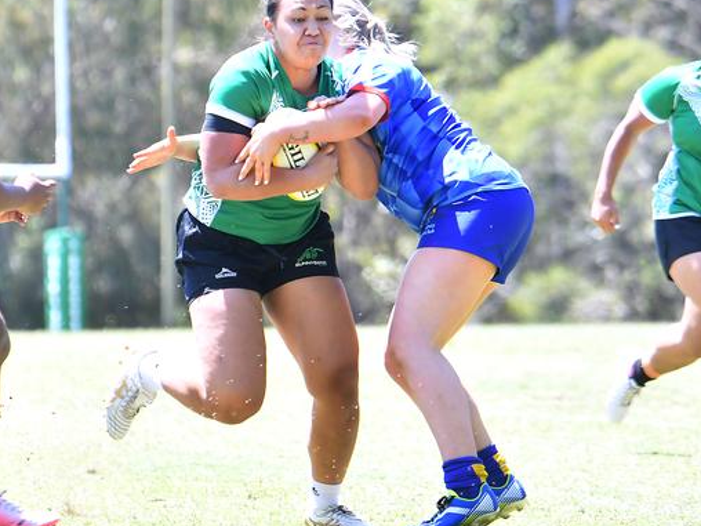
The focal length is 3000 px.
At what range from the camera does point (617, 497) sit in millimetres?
12877

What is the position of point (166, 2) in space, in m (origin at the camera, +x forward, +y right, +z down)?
(70.87, -4.36, -6.17)

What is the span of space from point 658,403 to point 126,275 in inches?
2059

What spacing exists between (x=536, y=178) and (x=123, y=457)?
5195 cm

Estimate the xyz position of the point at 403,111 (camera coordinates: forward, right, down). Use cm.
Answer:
(1138, 20, -58)

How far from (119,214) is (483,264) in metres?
61.5

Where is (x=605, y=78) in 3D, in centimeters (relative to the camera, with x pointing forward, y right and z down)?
(6713, 570, -414)

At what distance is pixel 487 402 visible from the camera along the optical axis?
65.9ft

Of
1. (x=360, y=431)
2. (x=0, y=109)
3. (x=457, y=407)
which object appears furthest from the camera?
(x=0, y=109)

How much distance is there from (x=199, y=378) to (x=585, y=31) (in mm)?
65394

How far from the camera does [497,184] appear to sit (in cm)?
1141

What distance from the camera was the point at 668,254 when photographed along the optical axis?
1593cm

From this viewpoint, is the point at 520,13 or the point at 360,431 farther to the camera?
the point at 520,13

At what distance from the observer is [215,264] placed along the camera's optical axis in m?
11.8

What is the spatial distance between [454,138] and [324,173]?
1.96 ft

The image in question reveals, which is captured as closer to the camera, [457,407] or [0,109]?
[457,407]

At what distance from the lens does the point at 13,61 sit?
69647 millimetres

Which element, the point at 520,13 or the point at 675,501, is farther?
the point at 520,13

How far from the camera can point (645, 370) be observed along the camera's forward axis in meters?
17.1

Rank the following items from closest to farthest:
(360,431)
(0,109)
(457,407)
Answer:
(457,407)
(360,431)
(0,109)

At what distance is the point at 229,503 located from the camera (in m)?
12.6

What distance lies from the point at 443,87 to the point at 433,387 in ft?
210

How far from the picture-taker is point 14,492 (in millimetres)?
13110
